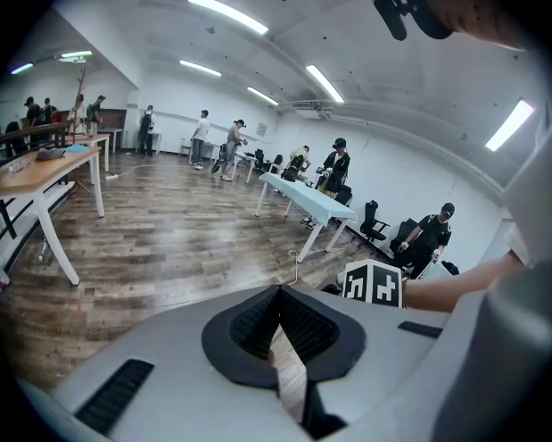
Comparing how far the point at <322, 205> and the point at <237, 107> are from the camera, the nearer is the point at <322, 205>.
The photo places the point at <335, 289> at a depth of 0.24 metres.
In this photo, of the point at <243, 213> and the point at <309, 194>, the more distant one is the point at <243, 213>.
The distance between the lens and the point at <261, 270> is 1.31 metres.
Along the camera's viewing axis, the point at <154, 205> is 1.45 metres out.
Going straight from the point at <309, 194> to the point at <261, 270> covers 1.06 metres.
